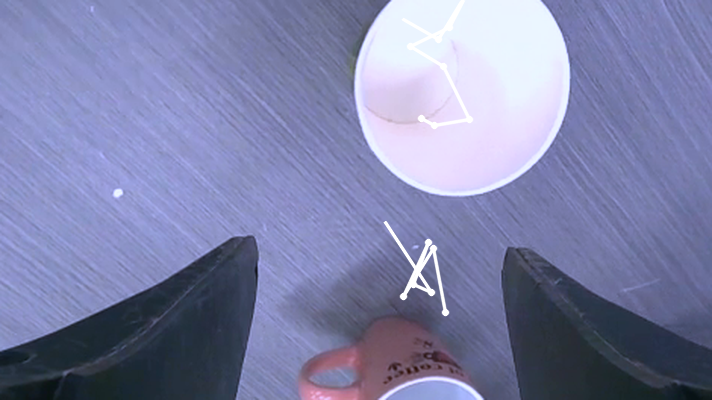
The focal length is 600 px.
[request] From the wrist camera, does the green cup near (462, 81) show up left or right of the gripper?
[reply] right
